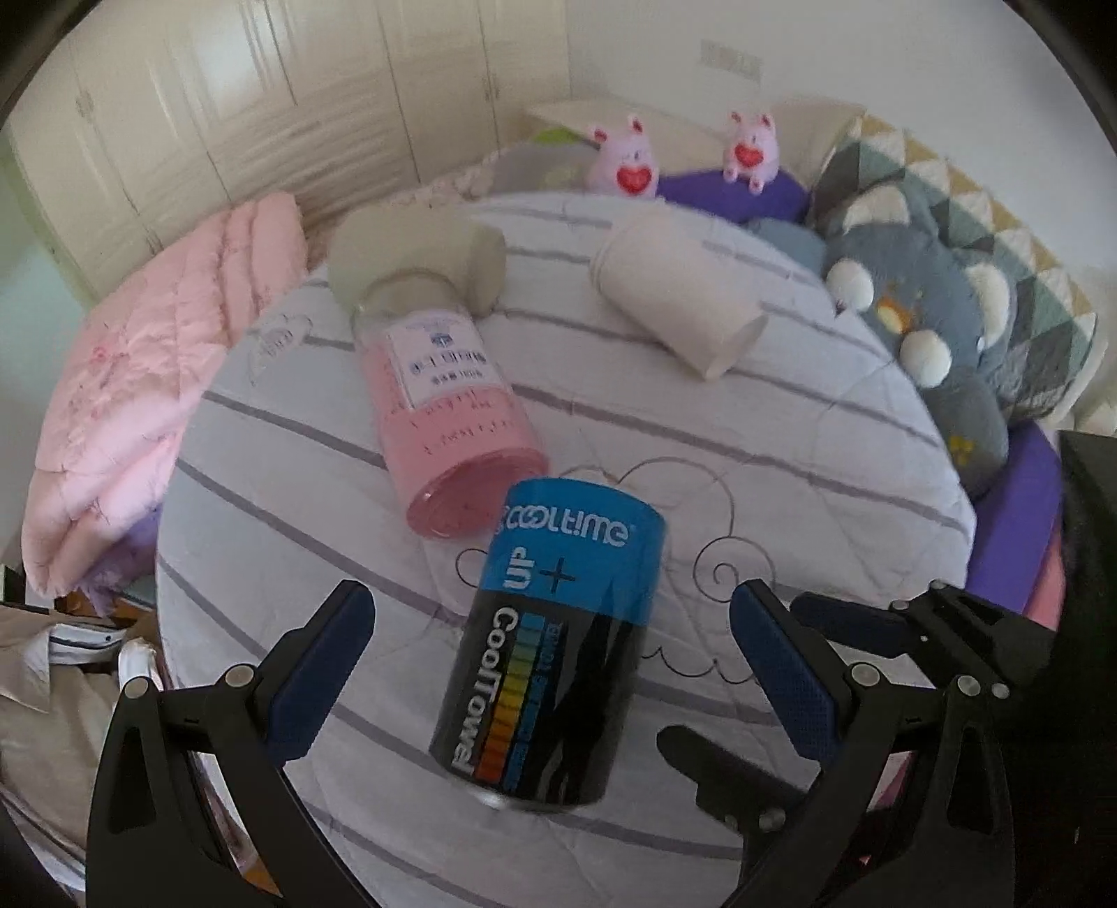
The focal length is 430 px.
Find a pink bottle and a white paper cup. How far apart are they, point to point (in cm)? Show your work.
Pink bottle: at (459, 439), depth ~ 15.6 cm
White paper cup: at (649, 269), depth ~ 21.2 cm
Gap in the image plane ~ 12.9 cm
Depth gap = 21.2 - 15.6 = 5.6 cm
Straight-line distance = sqrt(gap in the image plane**2 + depth gap**2) = sqrt(12.9**2 + 5.6**2) = 14.1 cm
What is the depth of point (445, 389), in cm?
16.6
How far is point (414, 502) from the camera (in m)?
0.158
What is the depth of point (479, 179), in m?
1.120
